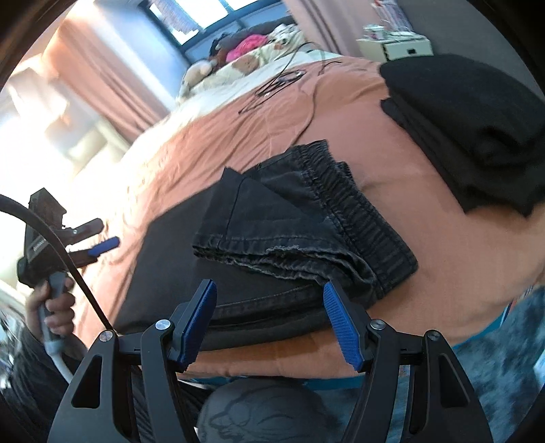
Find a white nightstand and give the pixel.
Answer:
[399,48]

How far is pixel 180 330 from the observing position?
0.069 meters

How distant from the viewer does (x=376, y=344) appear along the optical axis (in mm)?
61

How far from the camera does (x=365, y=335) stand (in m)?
0.067

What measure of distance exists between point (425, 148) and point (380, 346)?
27.8cm

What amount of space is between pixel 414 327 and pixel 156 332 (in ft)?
0.627

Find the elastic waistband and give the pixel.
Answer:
[361, 218]

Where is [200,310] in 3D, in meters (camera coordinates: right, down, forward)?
(-0.030, 0.036, 0.084)

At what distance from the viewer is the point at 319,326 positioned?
15.4 centimetres

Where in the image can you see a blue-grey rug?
(494, 361)

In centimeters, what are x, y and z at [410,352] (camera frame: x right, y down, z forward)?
(5.3, 4.7, 5.6)

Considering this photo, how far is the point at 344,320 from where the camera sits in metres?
0.079

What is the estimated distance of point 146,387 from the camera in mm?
40

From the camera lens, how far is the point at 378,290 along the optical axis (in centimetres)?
14.5

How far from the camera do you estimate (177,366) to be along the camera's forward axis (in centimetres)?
5.8
